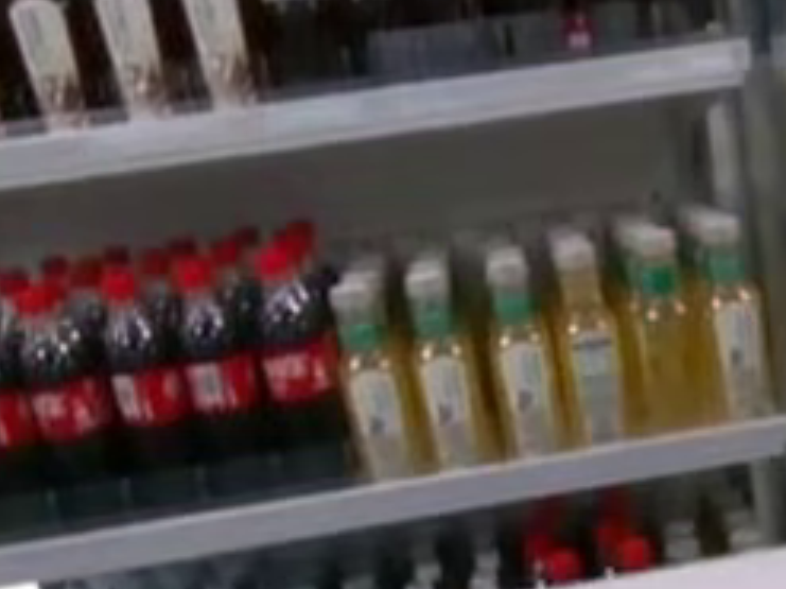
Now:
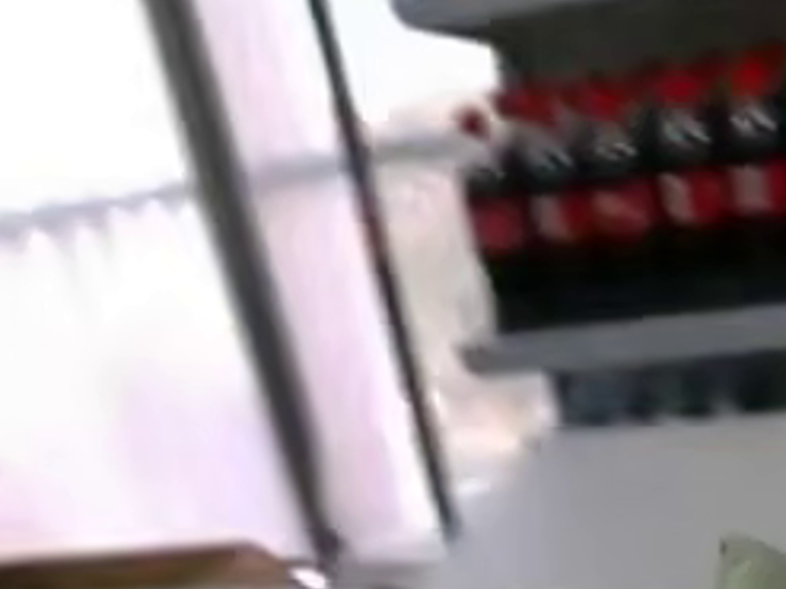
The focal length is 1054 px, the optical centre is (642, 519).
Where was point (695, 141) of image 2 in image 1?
[142, 339]
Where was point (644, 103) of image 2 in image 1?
[92, 298]
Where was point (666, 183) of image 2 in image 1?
[115, 381]
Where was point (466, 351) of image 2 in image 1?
out of view
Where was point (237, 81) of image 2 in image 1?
out of view
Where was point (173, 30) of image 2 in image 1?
out of view
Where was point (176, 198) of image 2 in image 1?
out of view
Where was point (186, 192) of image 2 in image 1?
out of view
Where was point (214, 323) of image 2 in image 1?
out of view
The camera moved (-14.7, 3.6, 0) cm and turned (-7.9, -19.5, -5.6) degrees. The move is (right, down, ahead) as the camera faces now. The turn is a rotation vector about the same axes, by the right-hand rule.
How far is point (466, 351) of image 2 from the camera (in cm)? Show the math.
Same point in image 1: out of view, so can't triangulate
Depth ≈ 116.7 cm
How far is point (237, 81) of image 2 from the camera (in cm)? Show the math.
Same point in image 1: out of view, so can't triangulate
Depth ≈ 180.1 cm
